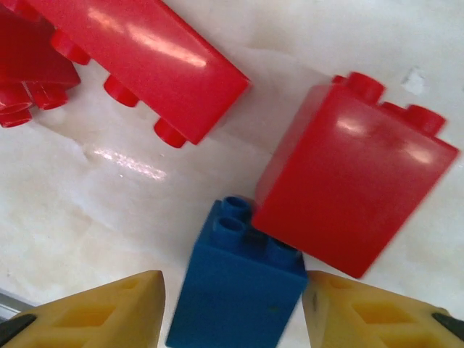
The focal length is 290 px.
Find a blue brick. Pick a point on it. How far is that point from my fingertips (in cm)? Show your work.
Where the fingertips would meet: pixel (234, 284), depth ≈ 9.3 cm
Blue brick: pixel (245, 282), depth ≈ 7.6 cm
Forward = object depth - fingertip depth = 7.6 - 9.3 = -1.7 cm
Right of the fingertips ≈ 0.3 cm
Down from the fingertips ≈ -0.7 cm
Straight-line distance = sqrt(forward^2 + right^2 + down^2) = sqrt((-1.7)^2 + 0.3^2 + (-0.7)^2) = 1.9 cm
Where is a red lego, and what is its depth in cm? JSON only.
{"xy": [355, 163], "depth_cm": 6.3}
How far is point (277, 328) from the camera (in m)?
0.08
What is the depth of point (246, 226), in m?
0.08
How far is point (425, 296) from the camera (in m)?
0.10
